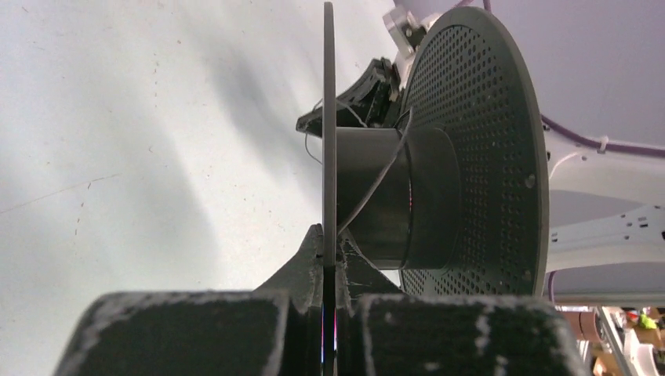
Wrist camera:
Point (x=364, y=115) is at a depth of 39.0 cm.
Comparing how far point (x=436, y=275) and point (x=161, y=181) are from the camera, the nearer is point (x=436, y=275).
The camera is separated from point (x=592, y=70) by 66.8 cm.
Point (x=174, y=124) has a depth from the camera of 39.8 cm.
